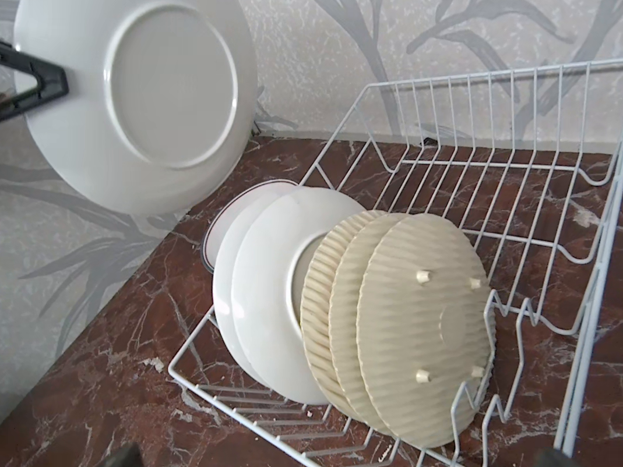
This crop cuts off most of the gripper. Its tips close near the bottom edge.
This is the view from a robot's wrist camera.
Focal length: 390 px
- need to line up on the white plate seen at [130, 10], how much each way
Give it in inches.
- left by 5.4 inches; up by 3.9 inches
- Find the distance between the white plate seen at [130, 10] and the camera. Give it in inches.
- approximately 10.2 inches
